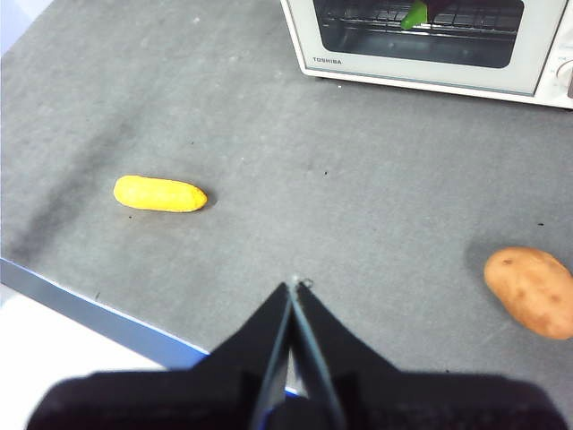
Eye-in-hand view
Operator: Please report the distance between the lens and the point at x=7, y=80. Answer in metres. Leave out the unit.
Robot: 0.794
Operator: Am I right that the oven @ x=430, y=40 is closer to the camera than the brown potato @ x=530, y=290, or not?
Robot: no
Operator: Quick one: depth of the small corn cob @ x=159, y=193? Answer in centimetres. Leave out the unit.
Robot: 52.4
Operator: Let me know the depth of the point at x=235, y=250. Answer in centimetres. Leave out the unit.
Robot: 50.5
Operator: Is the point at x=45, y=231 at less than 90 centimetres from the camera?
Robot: yes
